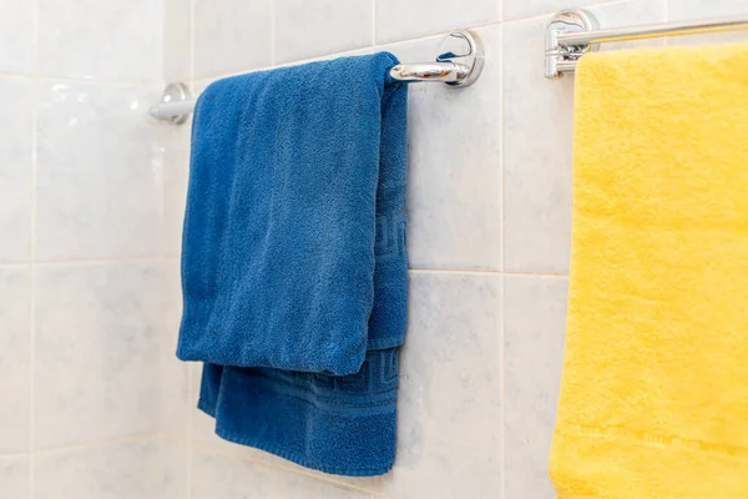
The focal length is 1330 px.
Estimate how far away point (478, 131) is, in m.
1.683
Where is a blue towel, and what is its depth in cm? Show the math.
Pixel: (301, 258)
Endpoints: (301, 67), (304, 464)
Apparent size = sqrt((304 - 301)**2 + (464 - 67)**2) = 397 px
Physical size ~ 52.0 cm
Depth = focal length * physical size / apparent size = 1330 * 52.0 / 397 = 174.2 cm
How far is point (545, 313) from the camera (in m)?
1.614
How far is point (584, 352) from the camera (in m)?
1.450
